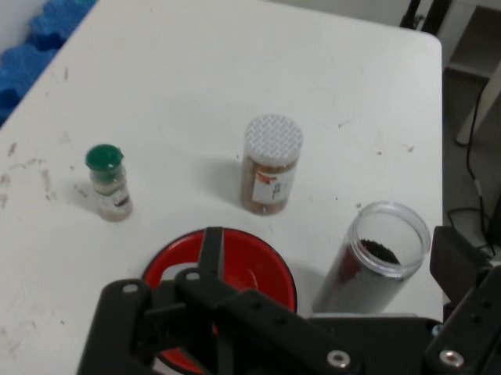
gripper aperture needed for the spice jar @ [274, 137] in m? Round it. approximately 0.06 meters
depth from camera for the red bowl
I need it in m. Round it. approximately 0.51 meters
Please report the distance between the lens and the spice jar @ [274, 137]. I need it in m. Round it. approximately 0.51 meters
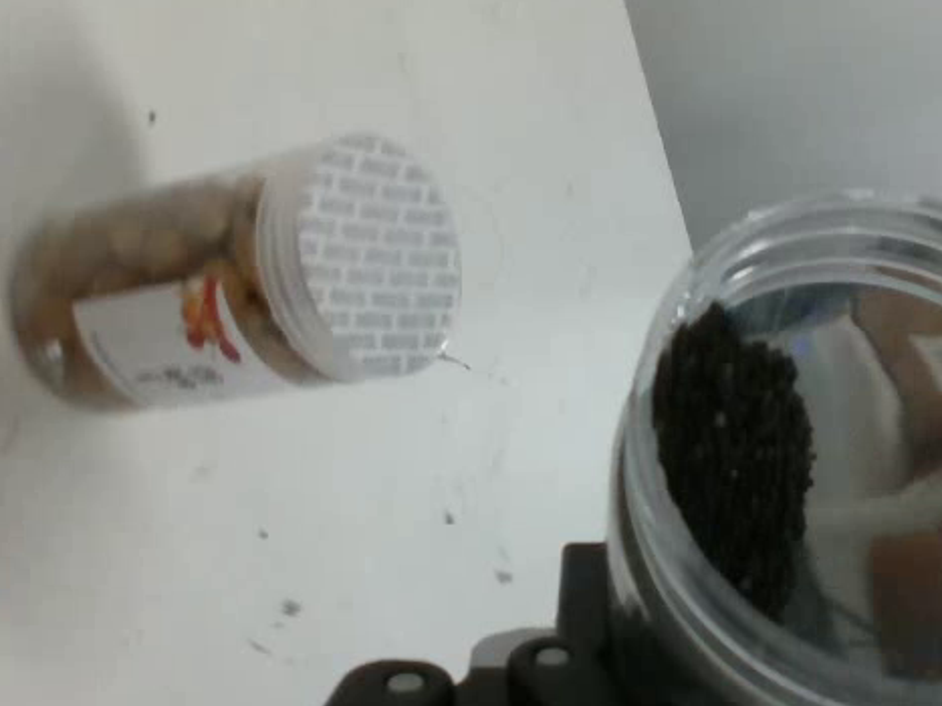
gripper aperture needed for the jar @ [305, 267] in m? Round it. approximately 0.06 meters
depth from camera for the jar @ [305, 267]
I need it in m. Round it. approximately 0.30 meters
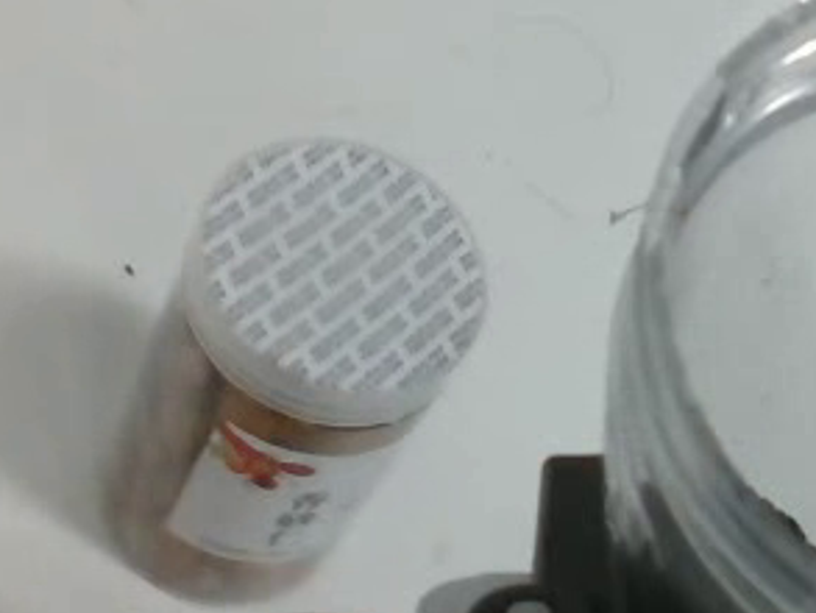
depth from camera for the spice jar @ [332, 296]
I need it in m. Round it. approximately 0.36 meters
